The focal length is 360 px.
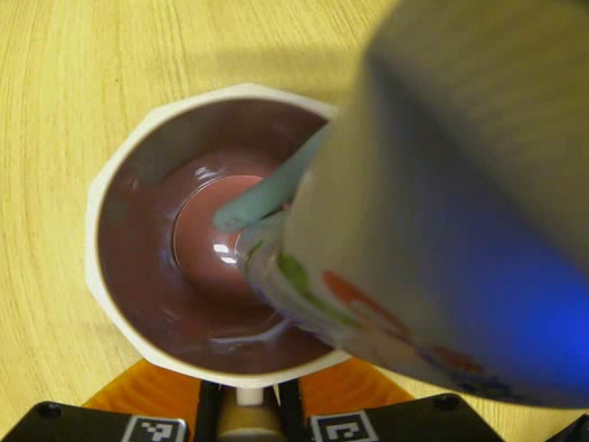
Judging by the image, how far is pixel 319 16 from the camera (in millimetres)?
243

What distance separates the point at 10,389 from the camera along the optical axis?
7.78 inches

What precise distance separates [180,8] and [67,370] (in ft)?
1.16

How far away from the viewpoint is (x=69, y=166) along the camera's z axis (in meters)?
0.24

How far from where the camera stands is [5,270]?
0.23m

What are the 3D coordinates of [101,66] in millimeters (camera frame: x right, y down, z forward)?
(-155, -139, 232)

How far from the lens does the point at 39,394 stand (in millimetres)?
206

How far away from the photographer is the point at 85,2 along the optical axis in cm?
22.2

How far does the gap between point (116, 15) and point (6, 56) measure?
0.406ft

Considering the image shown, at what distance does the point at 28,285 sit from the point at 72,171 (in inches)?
4.71

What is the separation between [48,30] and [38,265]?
9.46 inches

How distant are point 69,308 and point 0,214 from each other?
11.2 cm

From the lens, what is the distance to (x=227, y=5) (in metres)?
0.24

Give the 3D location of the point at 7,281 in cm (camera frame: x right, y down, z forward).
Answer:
(-24.2, 7.1, 23.3)

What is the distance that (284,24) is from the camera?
0.24 m

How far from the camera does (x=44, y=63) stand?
22.5 centimetres

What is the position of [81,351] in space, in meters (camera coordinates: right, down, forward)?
(-0.163, 0.127, 0.232)

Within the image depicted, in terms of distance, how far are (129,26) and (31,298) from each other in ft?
0.90
